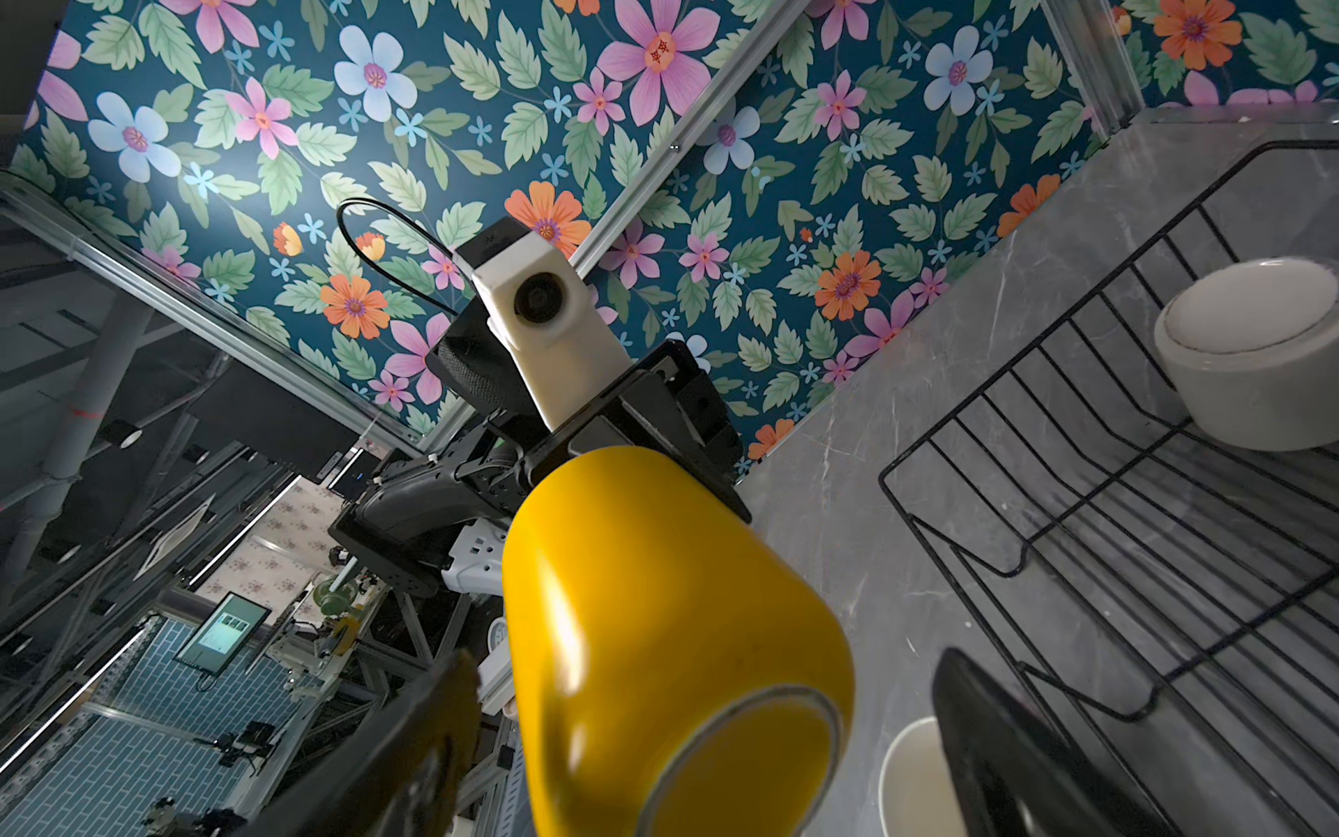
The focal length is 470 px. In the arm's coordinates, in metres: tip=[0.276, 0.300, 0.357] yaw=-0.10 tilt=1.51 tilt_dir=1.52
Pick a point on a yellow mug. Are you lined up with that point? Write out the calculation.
Yellow mug: at (653, 615)
Where the gripper would land if it went straight down: (811, 754)
Error right in the picture ~ -0.001 m
Error up in the picture ~ 0.007 m
Picture right, in the arm's axes = (cos(yaw), sin(yaw)) = (cos(-0.10), sin(-0.10)) = (0.995, -0.100)
Picture up, in the arm's axes = (-sin(yaw), cos(yaw)) = (0.100, 0.995)
Move = error right * picture right + error up * picture up = -0.001 * (0.995, -0.100) + 0.007 * (0.100, 0.995) = (0.000, 0.007) m
New position = tip + move = (0.276, 0.300) + (0.000, 0.007) = (0.276, 0.307) m
Distance to move = sqrt(0.000**2 + 0.007**2) = 0.007 m
Lined up (within 0.02 m)? 0.007 < 0.02, so yes
